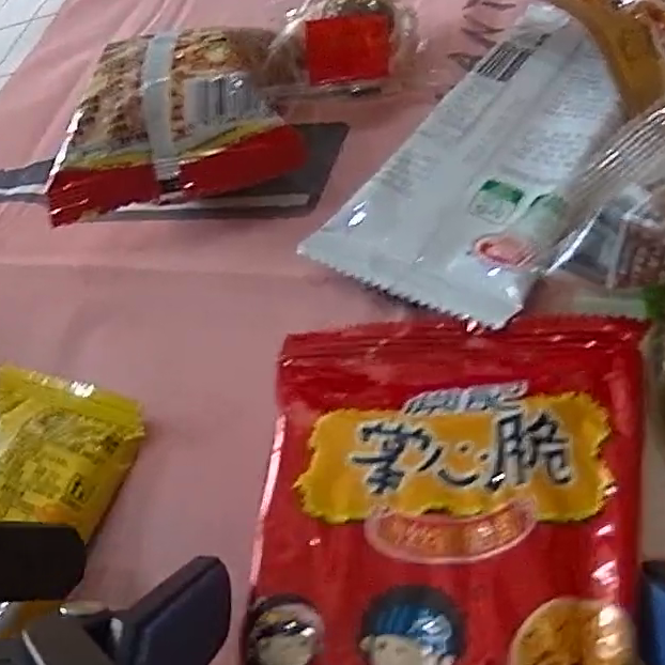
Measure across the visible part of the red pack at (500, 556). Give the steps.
Physical size ≈ 6.7 cm
Endpoints: (256, 546), (638, 563)
Size in pixels = √((638 - 256)² + (563 - 546)²) = 382 px
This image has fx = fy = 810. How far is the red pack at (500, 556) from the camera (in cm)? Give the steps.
Distance = focal length × physical size / size in pixels = 810 × 6.7 / 382 = 14.2 cm
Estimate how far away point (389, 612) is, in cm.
13.2
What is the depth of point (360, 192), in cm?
22.7
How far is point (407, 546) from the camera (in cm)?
13.8
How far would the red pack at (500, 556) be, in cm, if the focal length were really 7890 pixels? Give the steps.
Distance = focal length × physical size / size in pixels = 7890 × 6.7 / 382 = 138.4 cm
